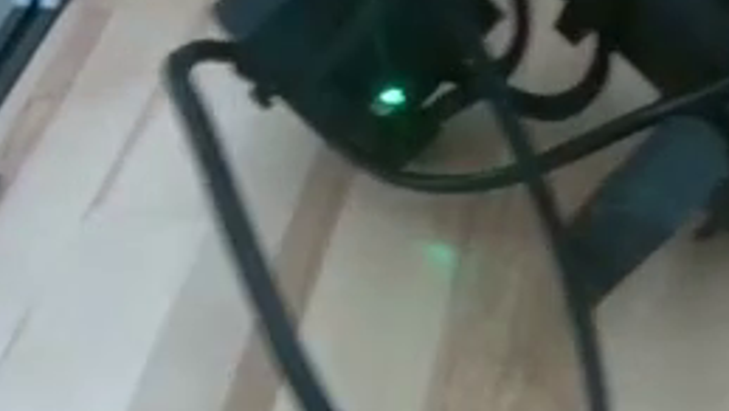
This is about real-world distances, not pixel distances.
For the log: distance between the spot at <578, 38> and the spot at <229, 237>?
~13.2cm
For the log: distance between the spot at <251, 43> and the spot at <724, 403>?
~16.5cm
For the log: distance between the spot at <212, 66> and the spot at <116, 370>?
~13.0cm
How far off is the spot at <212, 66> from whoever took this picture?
I'd estimate 37.5cm.
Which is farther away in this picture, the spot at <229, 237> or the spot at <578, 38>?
Looks like the spot at <229, 237>.
